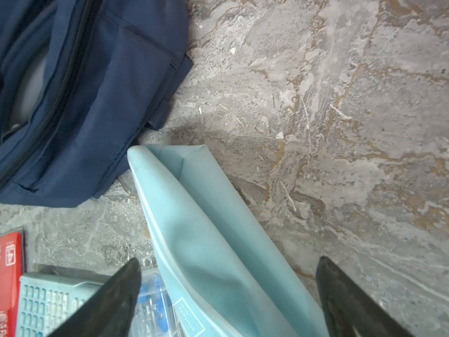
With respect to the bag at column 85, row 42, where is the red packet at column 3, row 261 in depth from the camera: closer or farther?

farther

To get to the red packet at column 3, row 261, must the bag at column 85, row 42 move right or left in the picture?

left

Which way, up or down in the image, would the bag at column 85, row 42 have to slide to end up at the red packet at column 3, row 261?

down

